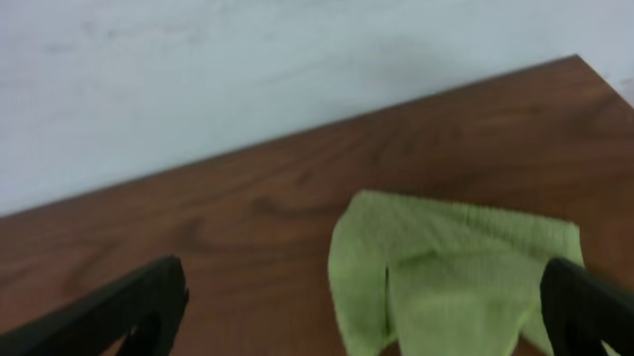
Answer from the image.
Query: right shift needed to reach the cloth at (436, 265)? Answer in JSON.
Result: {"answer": true}
Query: The cloth: how far in front of the fingers, along the direction the hand points, in centimetres? Answer in JSON.
Result: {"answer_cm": 13}
